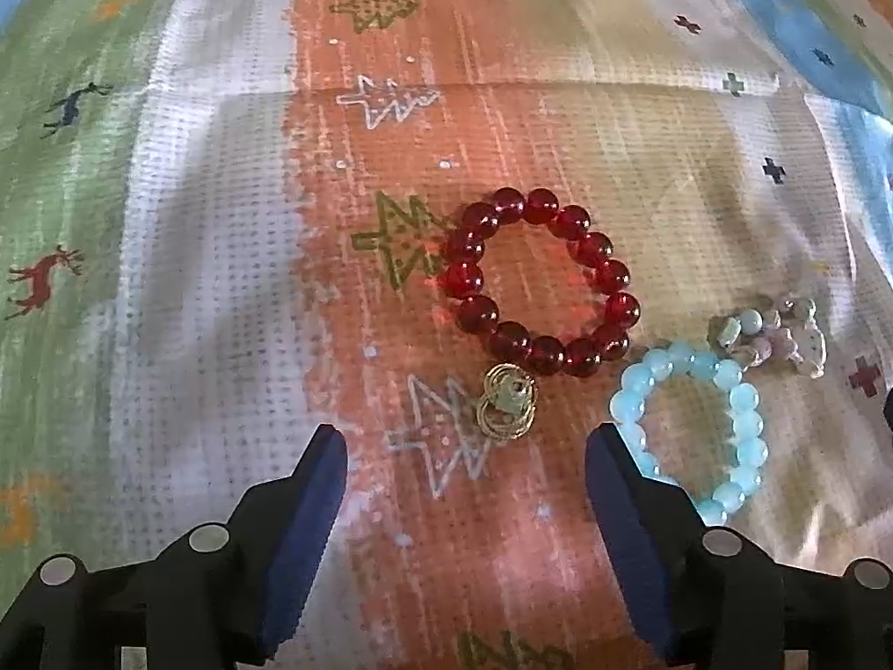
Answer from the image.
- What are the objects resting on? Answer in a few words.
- A colourful patterned cloth
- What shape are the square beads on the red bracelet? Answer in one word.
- Round
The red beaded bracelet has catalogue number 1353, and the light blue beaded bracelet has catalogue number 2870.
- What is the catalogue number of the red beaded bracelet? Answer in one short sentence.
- The red beaded bracelet's catalogue number is 1353.
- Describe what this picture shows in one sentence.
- A two-fingered gripper is held over a colourful patterned cloth with a dark red beaded bracelet, a light blue beaded bracelet, a small gold-coloured piece of jewellery and a small pale beaded item lying on it.
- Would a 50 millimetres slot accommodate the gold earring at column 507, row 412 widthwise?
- yes
